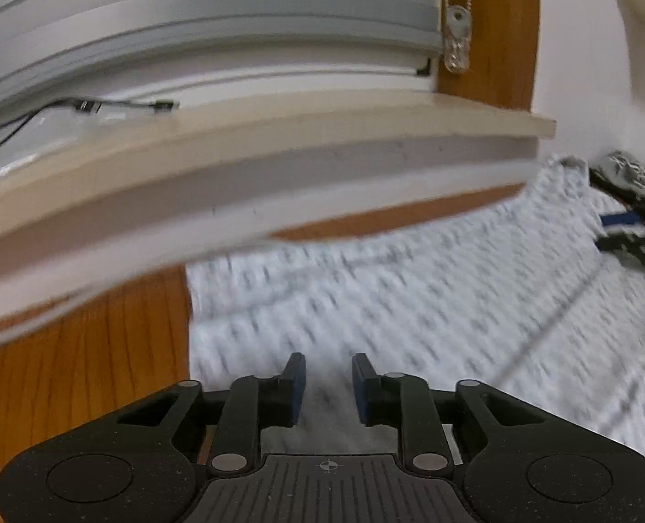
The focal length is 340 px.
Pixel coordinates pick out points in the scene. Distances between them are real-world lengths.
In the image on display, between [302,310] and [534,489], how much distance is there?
180 millimetres

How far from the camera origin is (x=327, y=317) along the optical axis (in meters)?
0.212

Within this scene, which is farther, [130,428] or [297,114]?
[297,114]

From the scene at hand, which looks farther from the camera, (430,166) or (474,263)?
(430,166)

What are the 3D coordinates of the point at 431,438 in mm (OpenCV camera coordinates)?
(24, 39, 66)

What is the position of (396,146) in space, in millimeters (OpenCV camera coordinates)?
(74, -116, 327)

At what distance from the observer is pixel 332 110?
9.56 inches

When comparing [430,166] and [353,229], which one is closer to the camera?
[353,229]

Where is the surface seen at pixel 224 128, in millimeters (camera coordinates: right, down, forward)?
(-64, -88, 209)

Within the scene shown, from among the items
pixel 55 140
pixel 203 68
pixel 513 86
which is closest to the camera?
pixel 55 140

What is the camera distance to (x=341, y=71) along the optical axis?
35.5 cm

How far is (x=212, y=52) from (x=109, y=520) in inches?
13.83

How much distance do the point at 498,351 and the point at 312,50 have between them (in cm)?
33.8

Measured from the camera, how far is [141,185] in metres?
0.238

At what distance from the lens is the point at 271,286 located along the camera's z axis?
234 mm

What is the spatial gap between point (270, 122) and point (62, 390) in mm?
226

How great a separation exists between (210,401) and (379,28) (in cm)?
39.5

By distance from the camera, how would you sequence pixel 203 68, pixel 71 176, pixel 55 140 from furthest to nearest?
pixel 203 68
pixel 55 140
pixel 71 176

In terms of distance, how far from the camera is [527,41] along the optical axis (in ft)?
0.993

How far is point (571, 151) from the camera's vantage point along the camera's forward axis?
487 mm

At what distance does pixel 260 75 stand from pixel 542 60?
0.386 m

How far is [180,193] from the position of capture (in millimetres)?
257

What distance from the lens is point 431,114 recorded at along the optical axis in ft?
0.909
